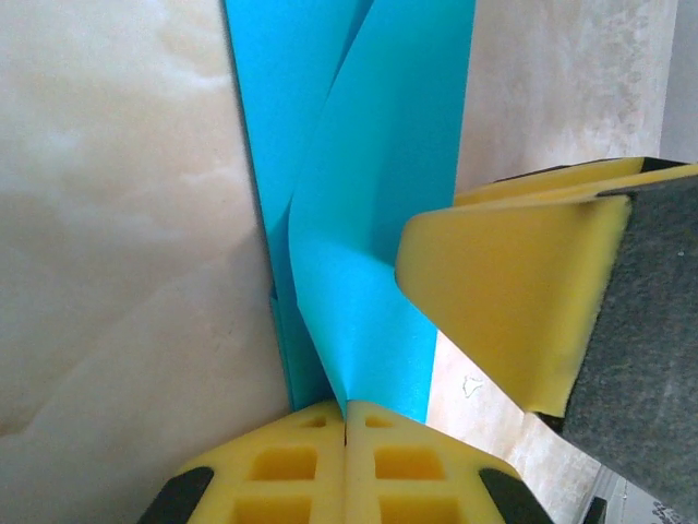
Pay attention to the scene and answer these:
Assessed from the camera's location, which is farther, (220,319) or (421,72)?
(421,72)

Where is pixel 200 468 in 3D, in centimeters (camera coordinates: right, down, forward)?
(-2.1, 3.1, 6.4)

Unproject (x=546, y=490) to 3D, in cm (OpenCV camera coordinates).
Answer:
(12.7, 13.9, 26.3)

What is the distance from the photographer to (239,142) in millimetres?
72

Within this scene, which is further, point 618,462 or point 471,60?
point 471,60

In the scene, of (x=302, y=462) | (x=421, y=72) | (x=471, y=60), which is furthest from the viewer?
(x=471, y=60)

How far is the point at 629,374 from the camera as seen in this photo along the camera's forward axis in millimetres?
58

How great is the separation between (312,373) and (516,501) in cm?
4.5

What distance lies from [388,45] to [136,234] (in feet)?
0.209

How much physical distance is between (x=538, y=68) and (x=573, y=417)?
152 millimetres

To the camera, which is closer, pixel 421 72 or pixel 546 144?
pixel 421 72

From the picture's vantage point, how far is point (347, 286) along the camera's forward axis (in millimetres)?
93

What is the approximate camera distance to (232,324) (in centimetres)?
7.5

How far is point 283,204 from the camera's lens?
78 millimetres

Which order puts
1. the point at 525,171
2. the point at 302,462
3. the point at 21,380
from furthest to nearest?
1. the point at 525,171
2. the point at 302,462
3. the point at 21,380

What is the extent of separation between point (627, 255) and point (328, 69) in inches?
2.33

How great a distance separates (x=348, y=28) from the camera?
0.271 ft

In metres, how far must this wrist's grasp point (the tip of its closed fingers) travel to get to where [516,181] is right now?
0.077

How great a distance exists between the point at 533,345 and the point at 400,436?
2.8cm

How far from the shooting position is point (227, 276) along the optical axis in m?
0.073

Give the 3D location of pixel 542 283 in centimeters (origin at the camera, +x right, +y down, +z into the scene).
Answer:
(2.9, 0.3, 6.1)

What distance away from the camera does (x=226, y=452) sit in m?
0.069

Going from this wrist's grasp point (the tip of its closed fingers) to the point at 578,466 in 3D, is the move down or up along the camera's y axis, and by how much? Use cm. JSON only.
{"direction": "down", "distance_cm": 12.2}

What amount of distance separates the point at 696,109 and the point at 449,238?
56.4cm

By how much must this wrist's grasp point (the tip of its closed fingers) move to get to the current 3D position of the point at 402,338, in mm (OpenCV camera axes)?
(14, -16, 13)

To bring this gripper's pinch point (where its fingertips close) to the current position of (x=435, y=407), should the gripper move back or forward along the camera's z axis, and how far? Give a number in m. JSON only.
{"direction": "forward", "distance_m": 0.044}

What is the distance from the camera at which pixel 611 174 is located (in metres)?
0.108
